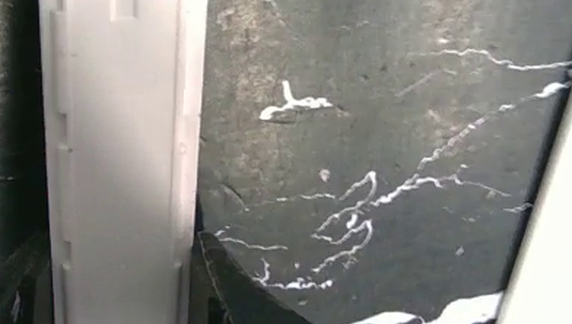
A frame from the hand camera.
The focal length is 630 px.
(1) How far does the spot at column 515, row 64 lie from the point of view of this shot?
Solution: approximately 156 millimeters
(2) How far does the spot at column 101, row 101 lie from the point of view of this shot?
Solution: approximately 111 millimeters
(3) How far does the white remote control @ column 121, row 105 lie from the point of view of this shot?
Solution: approximately 113 millimeters
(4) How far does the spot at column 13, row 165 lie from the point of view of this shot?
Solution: approximately 134 millimeters
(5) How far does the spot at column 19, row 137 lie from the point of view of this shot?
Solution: approximately 132 millimeters
